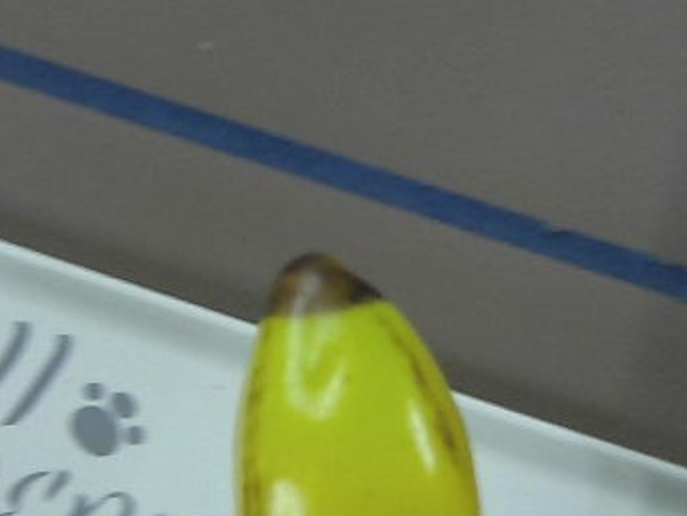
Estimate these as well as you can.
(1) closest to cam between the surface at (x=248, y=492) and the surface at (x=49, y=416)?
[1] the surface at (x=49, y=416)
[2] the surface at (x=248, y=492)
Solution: 2
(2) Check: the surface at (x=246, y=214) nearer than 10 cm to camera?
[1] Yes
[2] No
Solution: 2
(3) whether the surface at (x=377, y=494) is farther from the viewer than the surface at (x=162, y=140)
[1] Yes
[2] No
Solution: 2
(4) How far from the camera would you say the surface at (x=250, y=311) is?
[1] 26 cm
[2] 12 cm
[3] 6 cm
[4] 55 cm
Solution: 1
